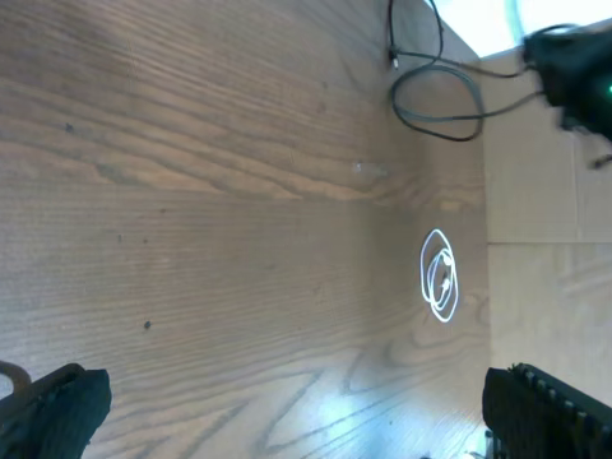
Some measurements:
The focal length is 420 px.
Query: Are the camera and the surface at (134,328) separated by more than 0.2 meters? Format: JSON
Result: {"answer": true}
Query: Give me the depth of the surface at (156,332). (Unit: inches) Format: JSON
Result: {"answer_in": 11.4}
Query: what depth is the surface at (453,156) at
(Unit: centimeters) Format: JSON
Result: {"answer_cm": 78.5}
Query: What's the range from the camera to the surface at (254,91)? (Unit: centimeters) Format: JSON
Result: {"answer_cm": 37.6}
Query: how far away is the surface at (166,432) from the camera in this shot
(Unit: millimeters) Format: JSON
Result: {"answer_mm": 294}
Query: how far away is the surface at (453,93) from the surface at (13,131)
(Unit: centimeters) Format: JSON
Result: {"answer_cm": 75.2}
